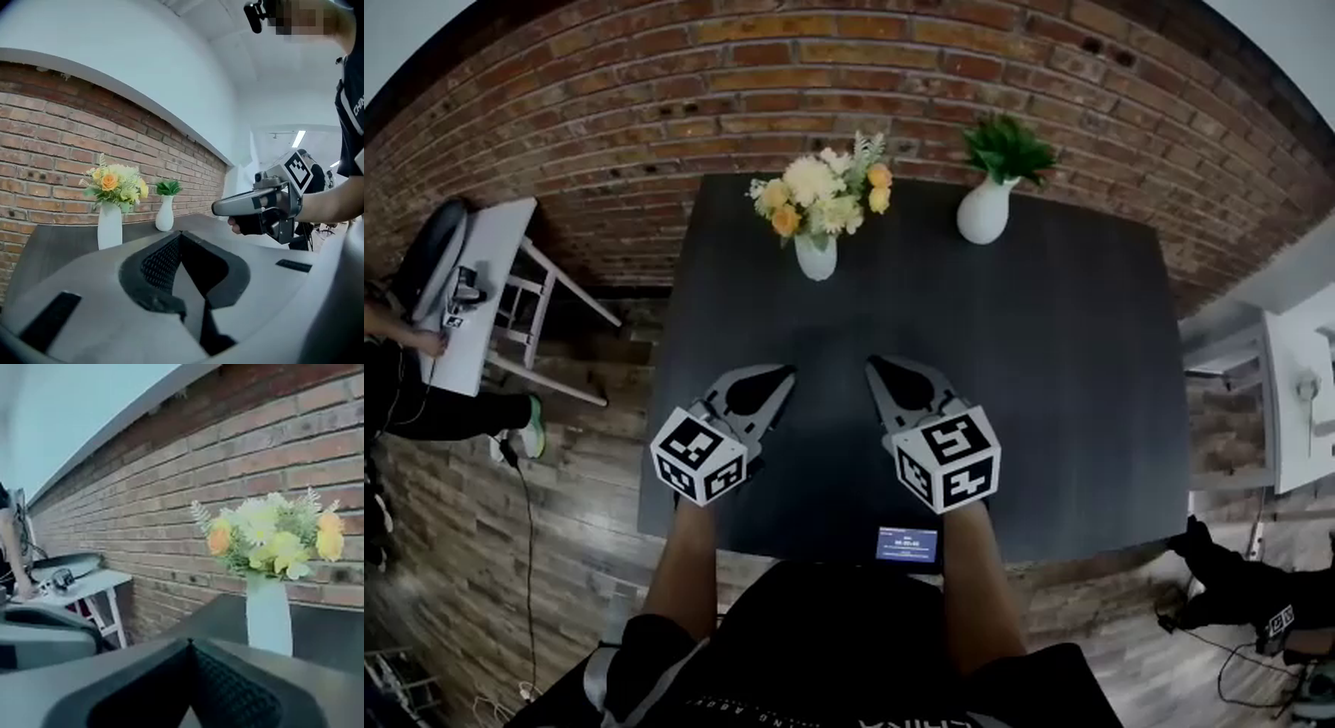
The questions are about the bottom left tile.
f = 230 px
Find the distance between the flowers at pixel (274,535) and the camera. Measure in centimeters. 28.7 cm
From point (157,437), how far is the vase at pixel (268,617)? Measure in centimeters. 75.2 cm
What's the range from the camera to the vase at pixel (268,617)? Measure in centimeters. 34.1 cm
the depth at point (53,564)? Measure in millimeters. 1283 mm
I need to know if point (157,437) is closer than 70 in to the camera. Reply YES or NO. YES
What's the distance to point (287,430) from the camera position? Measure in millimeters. 495 mm
